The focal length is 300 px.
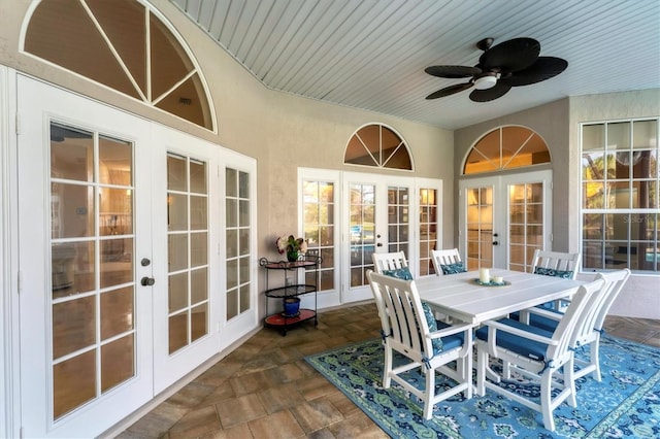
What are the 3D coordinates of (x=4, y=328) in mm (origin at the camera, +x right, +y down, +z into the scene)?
(-1623, 543, 1478)

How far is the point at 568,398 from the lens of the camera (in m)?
2.22

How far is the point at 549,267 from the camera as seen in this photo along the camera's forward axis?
3.53 metres

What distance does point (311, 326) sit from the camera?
3836 millimetres

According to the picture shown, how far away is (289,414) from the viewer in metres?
2.15

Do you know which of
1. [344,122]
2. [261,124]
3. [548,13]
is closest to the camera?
[548,13]

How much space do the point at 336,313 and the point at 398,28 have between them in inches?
140

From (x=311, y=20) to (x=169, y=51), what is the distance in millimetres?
1262

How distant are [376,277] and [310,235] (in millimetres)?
2313

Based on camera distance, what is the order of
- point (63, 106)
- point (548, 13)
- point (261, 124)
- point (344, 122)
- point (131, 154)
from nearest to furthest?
point (63, 106) < point (131, 154) < point (548, 13) < point (261, 124) < point (344, 122)

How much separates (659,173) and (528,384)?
3.75 meters

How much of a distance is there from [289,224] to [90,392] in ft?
8.88

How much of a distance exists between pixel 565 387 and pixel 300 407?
1981 millimetres

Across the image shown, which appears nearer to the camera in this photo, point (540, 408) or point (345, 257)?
point (540, 408)

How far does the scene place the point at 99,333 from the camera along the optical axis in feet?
6.28

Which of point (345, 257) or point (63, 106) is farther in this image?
point (345, 257)

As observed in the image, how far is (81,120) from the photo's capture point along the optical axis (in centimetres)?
181

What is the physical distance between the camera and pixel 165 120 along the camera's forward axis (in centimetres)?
239

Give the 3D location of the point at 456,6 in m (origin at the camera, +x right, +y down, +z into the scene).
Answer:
(1.03, -1.74, 2.42)

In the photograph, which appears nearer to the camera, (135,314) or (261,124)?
(135,314)

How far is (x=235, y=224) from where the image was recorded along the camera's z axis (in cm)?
333

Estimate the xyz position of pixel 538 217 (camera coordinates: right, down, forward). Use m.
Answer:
(3.33, -0.02, 4.72)

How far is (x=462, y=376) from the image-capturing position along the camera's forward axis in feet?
7.70
